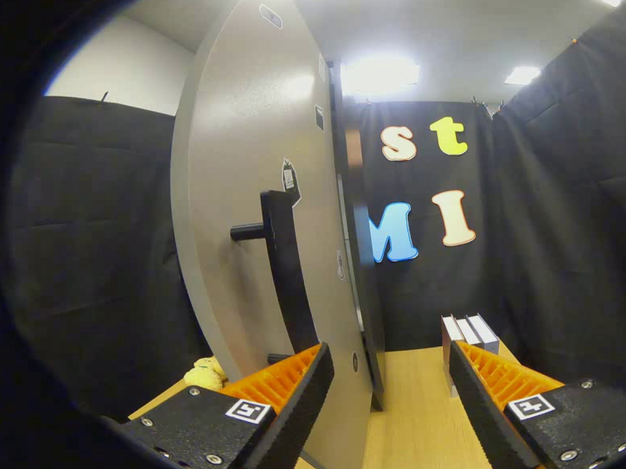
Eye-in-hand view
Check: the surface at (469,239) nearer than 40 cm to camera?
no
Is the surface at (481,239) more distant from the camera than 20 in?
yes
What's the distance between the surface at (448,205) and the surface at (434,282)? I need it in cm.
38.7 cm
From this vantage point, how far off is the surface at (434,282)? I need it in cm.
96.2 cm
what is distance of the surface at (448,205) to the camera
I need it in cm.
98.7 cm
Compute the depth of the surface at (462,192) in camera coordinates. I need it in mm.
979 mm
